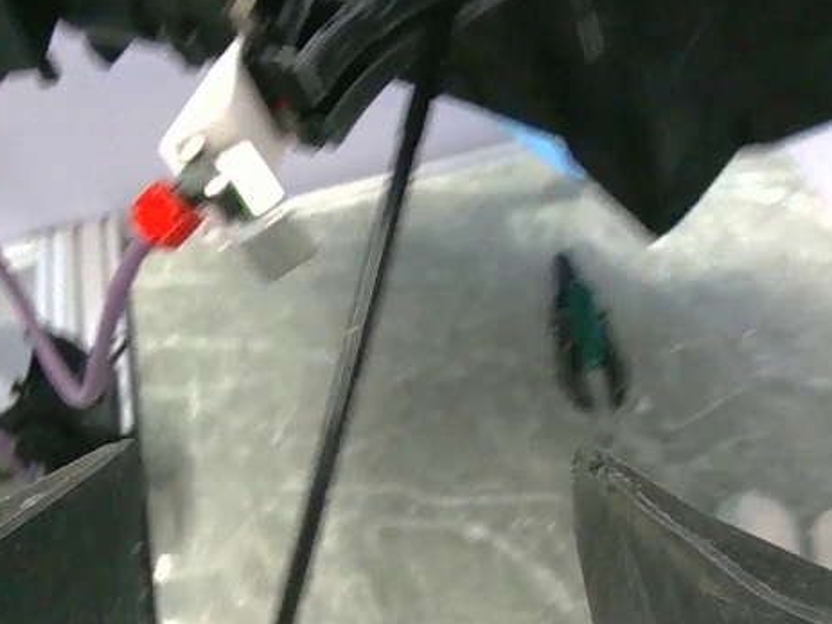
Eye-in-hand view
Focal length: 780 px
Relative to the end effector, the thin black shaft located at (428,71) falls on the right.
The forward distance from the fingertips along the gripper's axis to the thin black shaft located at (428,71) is 209 millimetres.
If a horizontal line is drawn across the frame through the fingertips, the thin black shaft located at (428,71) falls above it.
